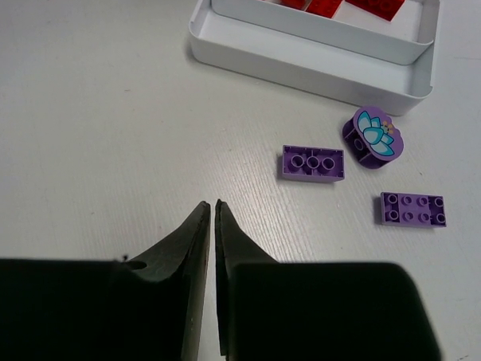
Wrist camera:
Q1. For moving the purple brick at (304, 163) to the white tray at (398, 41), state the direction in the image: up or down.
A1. up

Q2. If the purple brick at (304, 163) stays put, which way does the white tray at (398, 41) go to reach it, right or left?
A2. left

